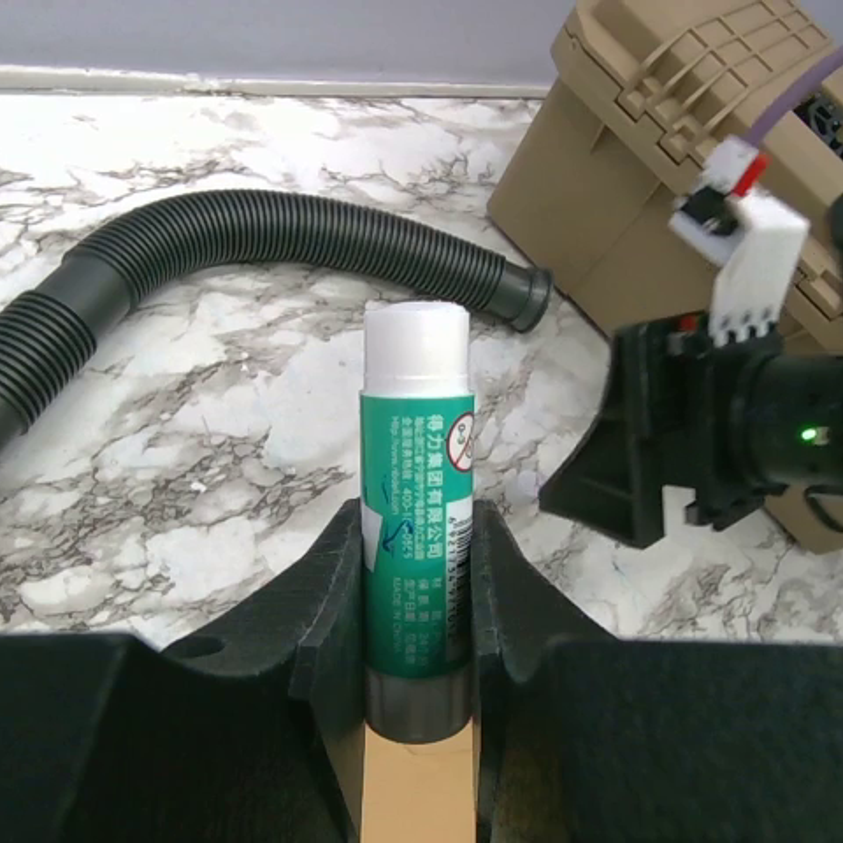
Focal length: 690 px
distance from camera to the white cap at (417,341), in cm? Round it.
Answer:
11 centimeters, roughly.
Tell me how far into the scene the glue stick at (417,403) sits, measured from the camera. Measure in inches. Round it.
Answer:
The camera is 4 inches from the glue stick at (417,403).
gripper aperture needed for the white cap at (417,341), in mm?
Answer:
Looks like 17 millimeters.
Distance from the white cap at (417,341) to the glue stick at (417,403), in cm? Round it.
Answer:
~1 centimeter
